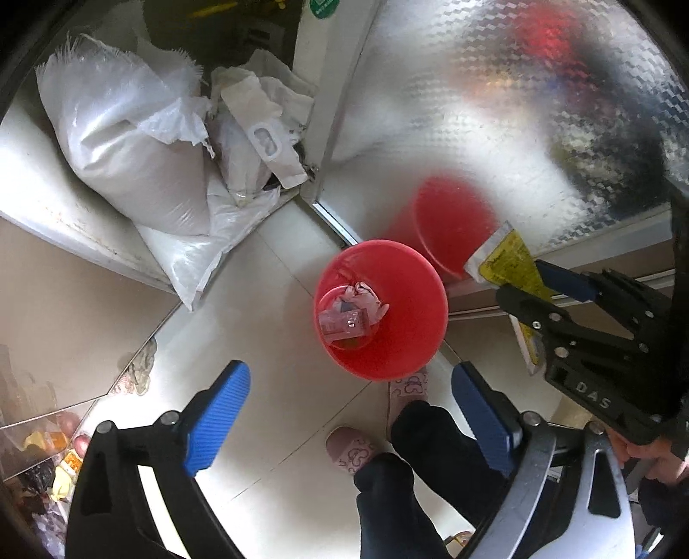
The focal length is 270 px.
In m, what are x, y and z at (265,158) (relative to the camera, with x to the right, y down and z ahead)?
(-0.139, -0.219, 0.391)

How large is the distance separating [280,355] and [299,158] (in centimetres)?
42.4

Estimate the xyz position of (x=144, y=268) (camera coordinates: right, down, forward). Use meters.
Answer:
(-0.310, -0.030, 0.314)

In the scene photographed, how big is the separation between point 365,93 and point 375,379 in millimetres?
386

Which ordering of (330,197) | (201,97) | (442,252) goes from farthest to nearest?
(330,197), (442,252), (201,97)

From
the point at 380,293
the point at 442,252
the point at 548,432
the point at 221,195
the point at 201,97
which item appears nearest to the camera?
the point at 548,432

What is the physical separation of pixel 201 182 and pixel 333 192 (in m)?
0.25

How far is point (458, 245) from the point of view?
1.123ft

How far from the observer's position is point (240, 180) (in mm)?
419

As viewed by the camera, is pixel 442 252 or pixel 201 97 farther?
pixel 442 252

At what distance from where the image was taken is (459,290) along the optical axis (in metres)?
0.41

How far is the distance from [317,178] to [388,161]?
0.18 meters

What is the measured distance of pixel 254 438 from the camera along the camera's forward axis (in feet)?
1.72

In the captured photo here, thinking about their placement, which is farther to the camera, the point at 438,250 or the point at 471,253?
the point at 438,250

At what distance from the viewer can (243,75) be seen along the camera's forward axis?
0.810 feet

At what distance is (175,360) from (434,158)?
25.67 inches

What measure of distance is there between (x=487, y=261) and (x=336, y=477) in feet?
2.15

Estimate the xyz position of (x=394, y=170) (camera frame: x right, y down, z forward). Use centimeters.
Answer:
(6.4, -15.8, 32.8)

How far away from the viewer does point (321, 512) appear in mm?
514

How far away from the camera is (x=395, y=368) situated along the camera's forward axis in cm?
42.6

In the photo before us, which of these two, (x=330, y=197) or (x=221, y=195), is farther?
(x=330, y=197)

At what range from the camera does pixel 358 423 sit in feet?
1.93

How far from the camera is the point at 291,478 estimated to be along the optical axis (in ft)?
1.71
